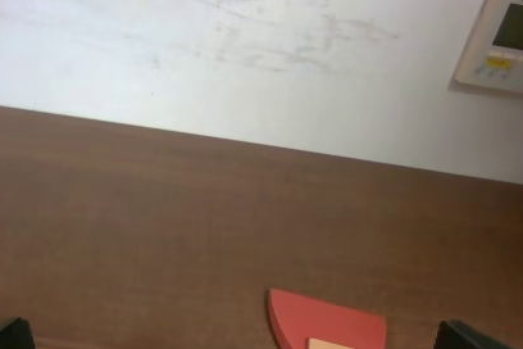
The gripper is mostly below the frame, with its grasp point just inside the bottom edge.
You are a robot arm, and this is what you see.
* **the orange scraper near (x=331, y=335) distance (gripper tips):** 24.4 cm
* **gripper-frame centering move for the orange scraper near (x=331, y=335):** right 7.6 cm and down 16.2 cm
